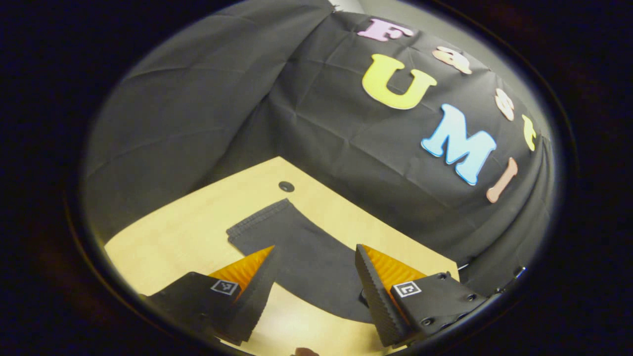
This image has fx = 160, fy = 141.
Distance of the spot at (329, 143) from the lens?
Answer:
Close to 77.9 cm.
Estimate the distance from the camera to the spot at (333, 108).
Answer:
The spot at (333, 108) sits about 72.2 cm away.
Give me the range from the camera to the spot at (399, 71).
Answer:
Maybe 49.9 cm.
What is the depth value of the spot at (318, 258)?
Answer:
It's 34.0 cm away.
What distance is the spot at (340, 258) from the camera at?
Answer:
The spot at (340, 258) sits about 35.8 cm away.
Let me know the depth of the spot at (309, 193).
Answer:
55.4 cm, roughly.
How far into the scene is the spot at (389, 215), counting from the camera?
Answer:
The depth is 72.8 cm.
